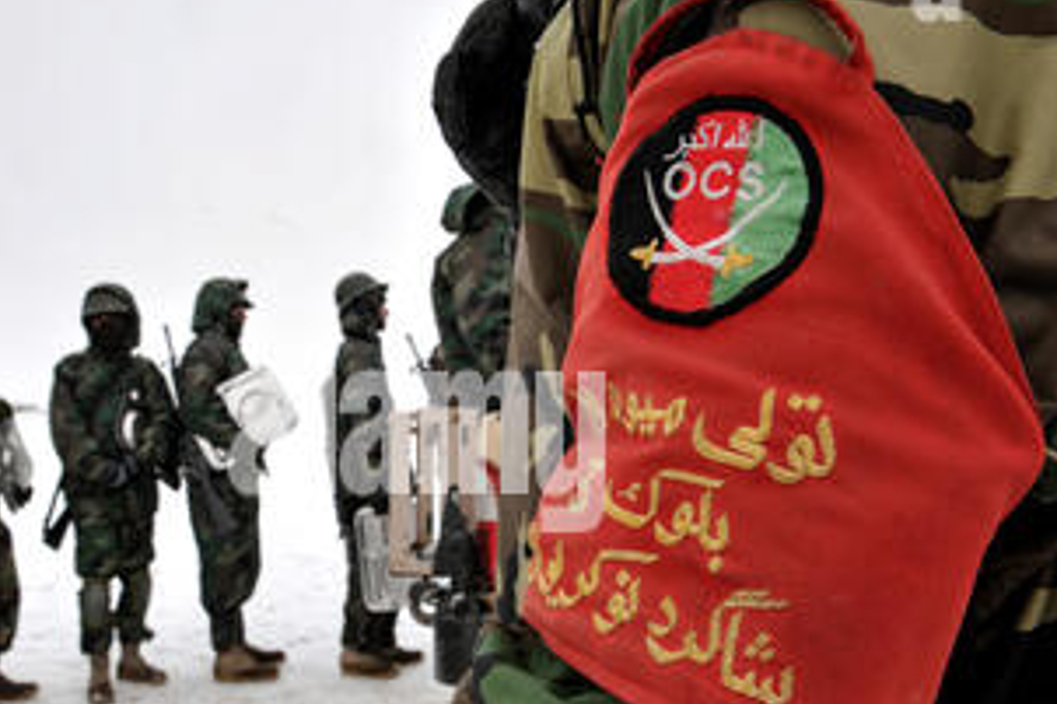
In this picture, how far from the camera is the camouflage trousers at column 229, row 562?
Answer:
4.57 meters.
